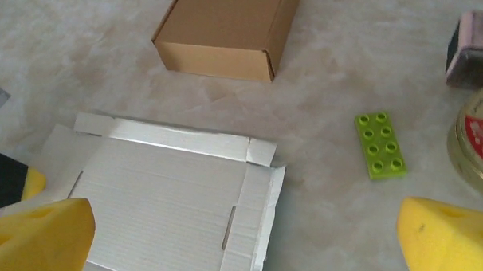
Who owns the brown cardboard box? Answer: I can't tell from the photo who owns it.
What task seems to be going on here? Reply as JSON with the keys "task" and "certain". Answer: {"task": "possibly picking up or sorting objects on a surface", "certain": false}
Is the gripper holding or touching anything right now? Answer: No, the yellow fingers are apart with nothing held between them.
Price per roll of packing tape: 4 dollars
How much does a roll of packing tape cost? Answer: 4 dollars
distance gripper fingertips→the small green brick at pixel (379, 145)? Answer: I'd put it at 23.3 cm.
